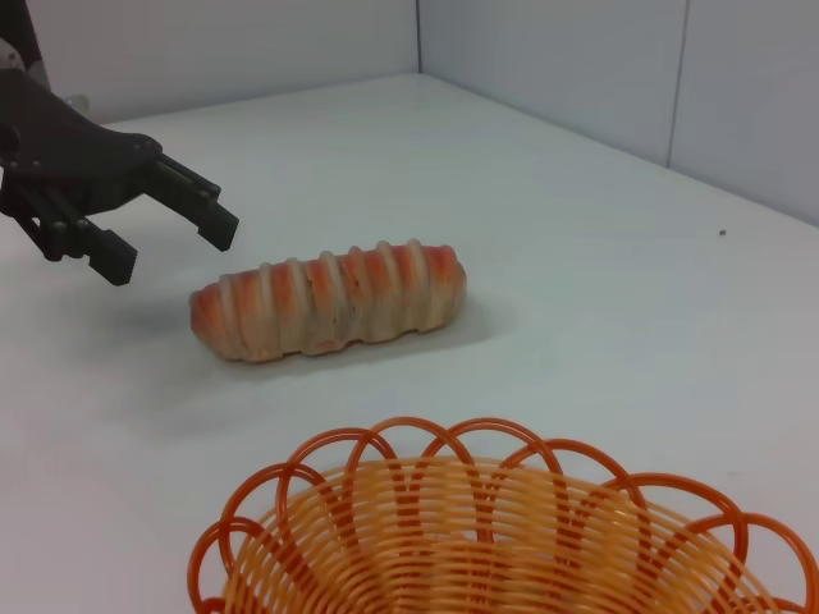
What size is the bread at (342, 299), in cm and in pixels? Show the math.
True size ≈ 14.5 cm
Opposite edges: (192, 329), (466, 275)
Size in pixels = sqrt((466 - 192)^2 + (329 - 275)^2) = 279 px
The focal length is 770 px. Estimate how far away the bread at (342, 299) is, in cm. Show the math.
Distance from the camera = focal length * true size / size in pixels = 770 * 14.5 / 279 = 40.0 cm
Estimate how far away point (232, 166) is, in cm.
67.4
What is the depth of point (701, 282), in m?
0.451
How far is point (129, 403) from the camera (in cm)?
37.5
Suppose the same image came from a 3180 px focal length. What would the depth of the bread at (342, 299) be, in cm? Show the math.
Distance from the camera = focal length * true size / size in pixels = 3180 * 14.5 / 279 = 165.3 cm
